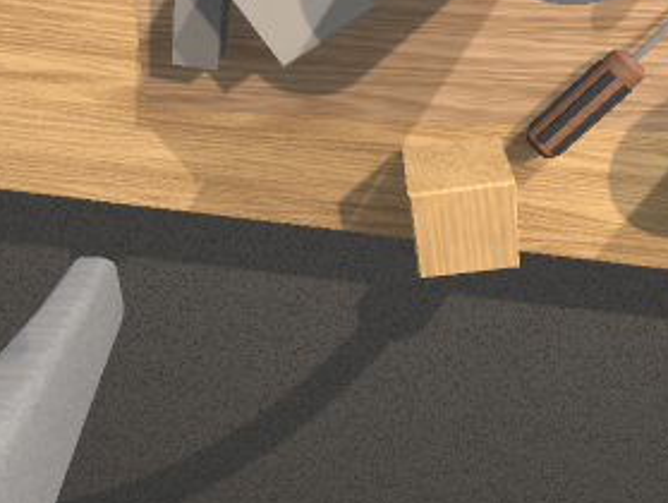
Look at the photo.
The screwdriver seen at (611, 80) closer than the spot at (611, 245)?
yes

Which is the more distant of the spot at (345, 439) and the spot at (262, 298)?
spot at (345, 439)

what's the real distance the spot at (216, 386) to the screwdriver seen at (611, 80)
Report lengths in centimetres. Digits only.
123.4

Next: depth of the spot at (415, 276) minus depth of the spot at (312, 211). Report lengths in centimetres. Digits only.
89.3

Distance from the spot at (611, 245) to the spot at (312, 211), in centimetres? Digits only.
16.4

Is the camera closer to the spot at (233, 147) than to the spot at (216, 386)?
yes

